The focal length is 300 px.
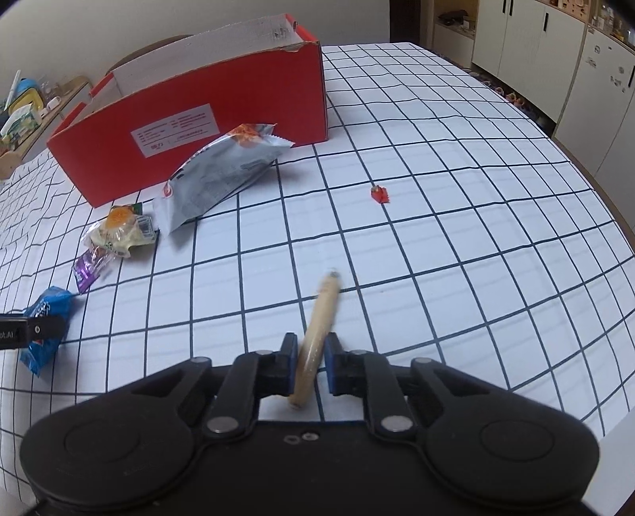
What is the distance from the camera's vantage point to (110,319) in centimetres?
19.3

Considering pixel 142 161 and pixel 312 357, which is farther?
pixel 142 161

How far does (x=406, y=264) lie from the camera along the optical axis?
192 millimetres

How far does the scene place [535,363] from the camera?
143mm

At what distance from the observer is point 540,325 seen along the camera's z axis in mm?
155

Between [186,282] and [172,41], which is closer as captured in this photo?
[186,282]

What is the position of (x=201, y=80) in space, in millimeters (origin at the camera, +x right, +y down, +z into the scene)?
(-87, -151, 187)

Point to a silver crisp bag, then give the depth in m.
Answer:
[222, 174], 0.224 m

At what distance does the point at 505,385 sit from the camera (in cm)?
14.1

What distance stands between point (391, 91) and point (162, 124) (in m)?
0.282

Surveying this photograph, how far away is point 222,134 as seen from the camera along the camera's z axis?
24.0 cm

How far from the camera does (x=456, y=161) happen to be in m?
0.243

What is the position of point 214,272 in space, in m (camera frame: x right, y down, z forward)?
(-0.069, 0.001, 0.205)

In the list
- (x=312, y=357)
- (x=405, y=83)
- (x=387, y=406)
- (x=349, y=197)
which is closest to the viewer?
(x=387, y=406)

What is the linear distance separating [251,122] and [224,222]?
0.095m

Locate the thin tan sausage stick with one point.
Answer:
(317, 337)

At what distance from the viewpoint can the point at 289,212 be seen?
22.7 centimetres

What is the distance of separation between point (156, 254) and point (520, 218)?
30.8 centimetres

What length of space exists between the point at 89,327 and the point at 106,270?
0.055 metres

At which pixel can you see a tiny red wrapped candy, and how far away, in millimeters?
(380,193), 224 millimeters
